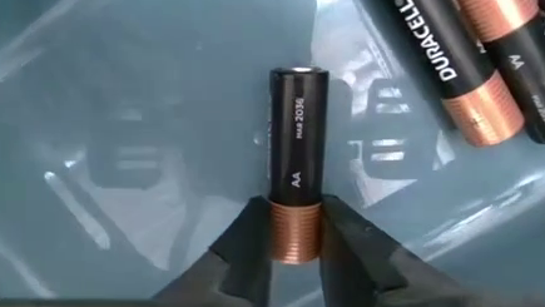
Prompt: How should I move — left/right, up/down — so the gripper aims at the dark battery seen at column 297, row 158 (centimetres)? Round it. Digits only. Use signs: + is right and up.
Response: [0, 2]

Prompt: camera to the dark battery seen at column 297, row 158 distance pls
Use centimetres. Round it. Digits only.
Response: 10

